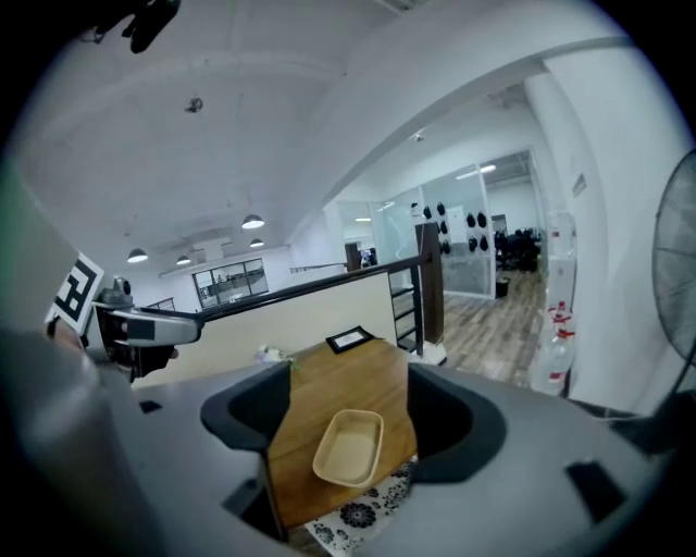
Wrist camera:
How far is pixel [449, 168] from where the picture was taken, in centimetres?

231.8cm

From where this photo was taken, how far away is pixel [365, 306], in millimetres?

890mm

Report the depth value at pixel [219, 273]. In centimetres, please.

488.0cm

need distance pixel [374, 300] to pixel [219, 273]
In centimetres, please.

618.0cm

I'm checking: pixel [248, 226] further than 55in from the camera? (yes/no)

yes

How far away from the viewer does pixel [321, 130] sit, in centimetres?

200.3cm

